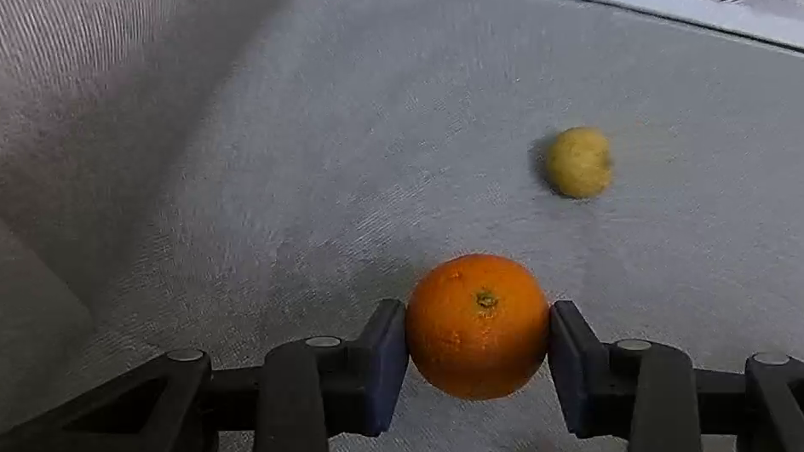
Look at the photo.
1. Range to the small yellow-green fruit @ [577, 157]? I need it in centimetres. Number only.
24.2
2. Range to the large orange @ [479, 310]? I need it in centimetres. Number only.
14.2
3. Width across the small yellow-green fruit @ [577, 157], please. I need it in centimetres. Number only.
2.6
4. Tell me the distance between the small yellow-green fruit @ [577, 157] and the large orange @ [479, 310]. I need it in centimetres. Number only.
11.3
